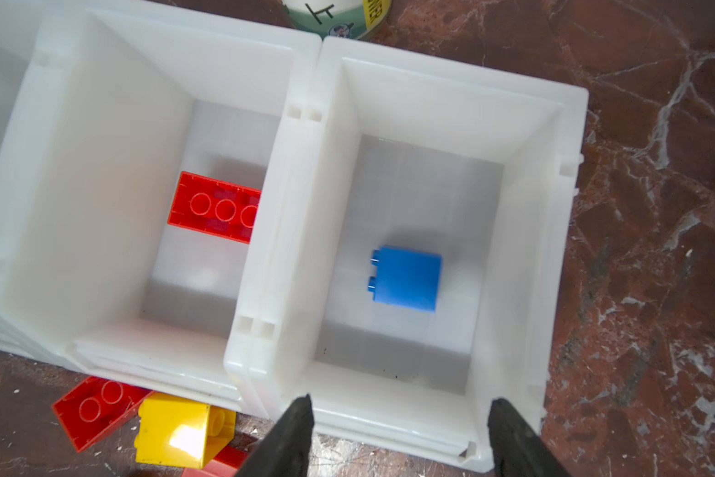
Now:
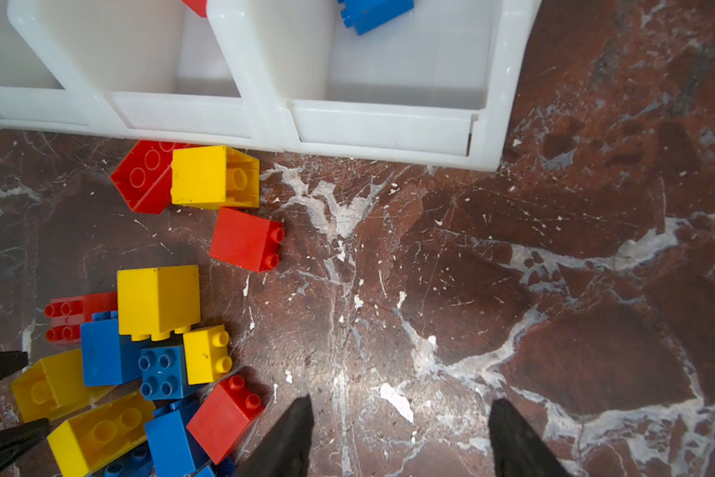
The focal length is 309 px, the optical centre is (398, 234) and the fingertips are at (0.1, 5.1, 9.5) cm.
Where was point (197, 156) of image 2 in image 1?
[174, 414]
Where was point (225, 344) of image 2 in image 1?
out of view
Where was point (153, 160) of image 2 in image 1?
[113, 392]
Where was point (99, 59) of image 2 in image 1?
[66, 311]
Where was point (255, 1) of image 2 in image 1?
[279, 351]
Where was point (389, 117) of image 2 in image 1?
[393, 429]
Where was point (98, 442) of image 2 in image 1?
out of view
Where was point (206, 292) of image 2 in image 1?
out of view
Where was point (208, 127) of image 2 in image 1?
[192, 389]
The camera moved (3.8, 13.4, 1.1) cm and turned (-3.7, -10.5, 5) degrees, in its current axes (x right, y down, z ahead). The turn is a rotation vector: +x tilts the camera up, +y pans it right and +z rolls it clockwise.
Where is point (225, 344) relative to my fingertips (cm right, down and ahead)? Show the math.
In image 1: out of view, so can't triangulate
Estimated depth ≈ 20.9 cm
Right of the camera ≈ -11.7 cm
Down from the camera ≈ 7.0 cm
From the fingertips = (right, down, depth) − fingertips = (-11.7, 7.0, 20.9) − (0.1, 5.1, 9.5) = (-11.8, 1.9, 11.4) cm
Would closing now pinch that exact spot? no
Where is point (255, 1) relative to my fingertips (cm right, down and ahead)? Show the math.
In image 1: (279, 351)
Lens distortion: small
With the camera's turn undone = (279, 351) rotated by (3.7, 10.5, -5) degrees = (351, 331)
Disparity in y = 331 − 1 = 330 px
Pixels from centre = 331 − 234 = 97 px
Depth = (focal length × move down − pixels from centre × move ahead) / disparity = (309 × 13.4 − 97 × 1.1) / 330 = (4140.6 − 106.7) / 330 = 4033.9 / 330 = 12.2 cm
Right of the camera ≈ -5.7 cm
Down from the camera ≈ -8.6 cm
From the fingertips = (right, down, depth) − fingertips = (-5.7, -8.6, 12.2) − (0.1, 5.1, 9.5) = (-5.8, -13.7, 2.7) cm
Would closing now pinch that exact spot? no
